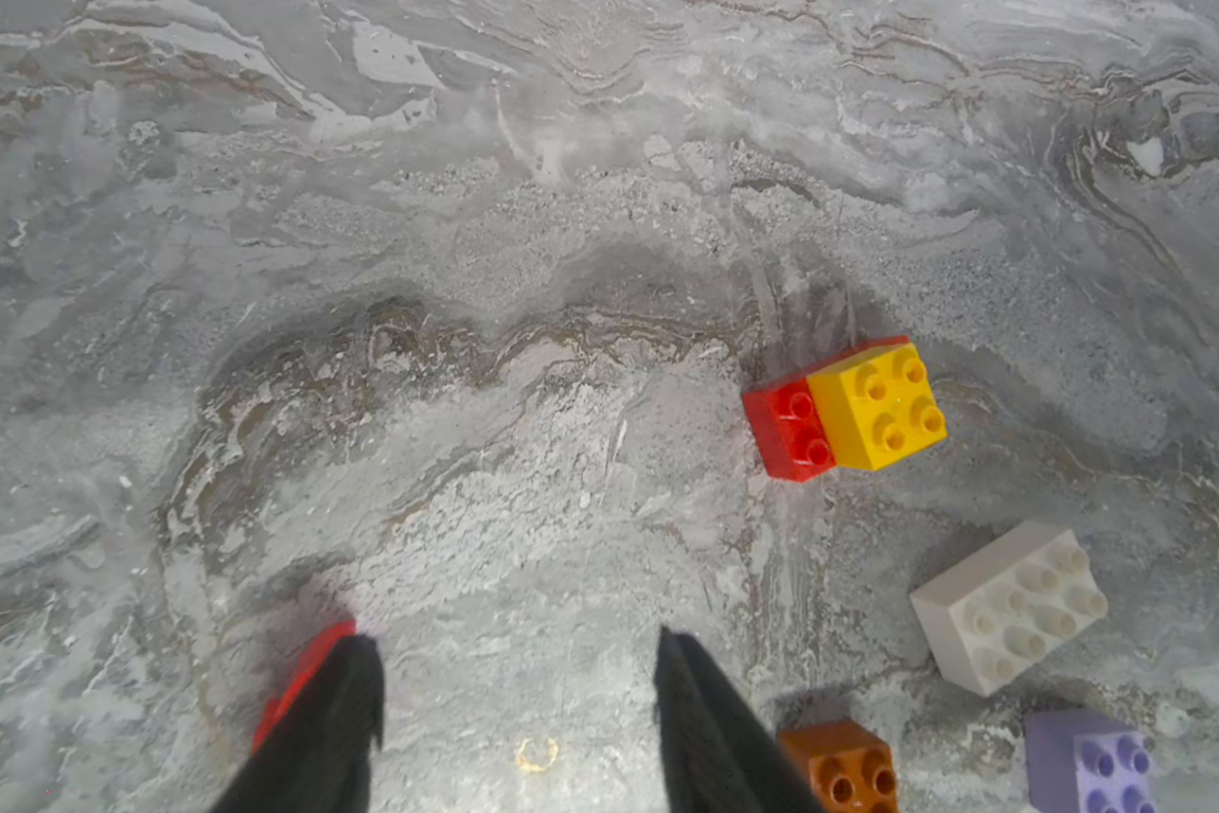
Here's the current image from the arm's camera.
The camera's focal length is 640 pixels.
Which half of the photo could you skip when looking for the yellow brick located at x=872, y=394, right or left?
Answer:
Left.
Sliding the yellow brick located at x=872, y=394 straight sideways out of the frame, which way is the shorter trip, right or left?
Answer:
Right.
